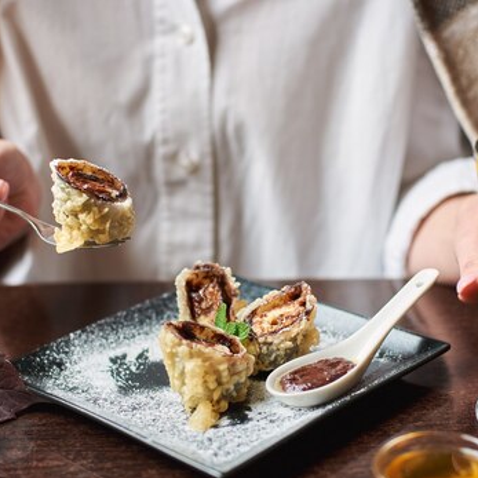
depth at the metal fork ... 73.4 centimetres
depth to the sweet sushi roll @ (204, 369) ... 64.9 centimetres
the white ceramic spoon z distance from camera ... 70.1 centimetres
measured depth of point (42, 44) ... 90.9 centimetres
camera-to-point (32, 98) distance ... 92.3 centimetres
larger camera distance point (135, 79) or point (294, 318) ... Point (135, 79)
